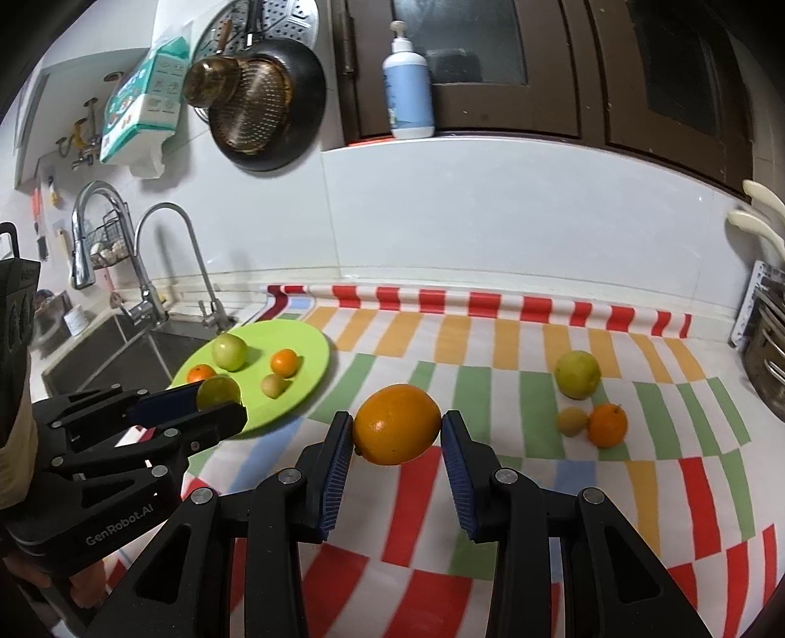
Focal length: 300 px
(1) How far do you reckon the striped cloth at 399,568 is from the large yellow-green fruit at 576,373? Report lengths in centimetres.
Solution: Straight-line distance, the striped cloth at 399,568 to the large yellow-green fruit at 576,373: 23 centimetres.
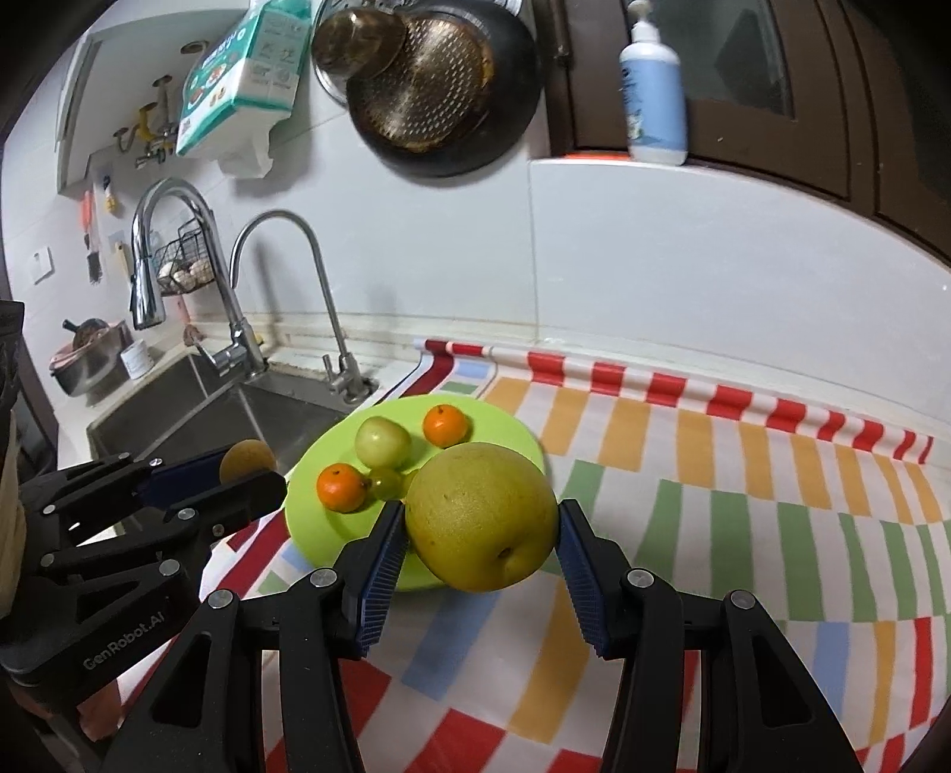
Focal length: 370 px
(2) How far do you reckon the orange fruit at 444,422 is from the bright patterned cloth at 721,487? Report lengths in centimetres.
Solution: Straight-line distance, the orange fruit at 444,422 to the bright patterned cloth at 721,487: 25 centimetres.
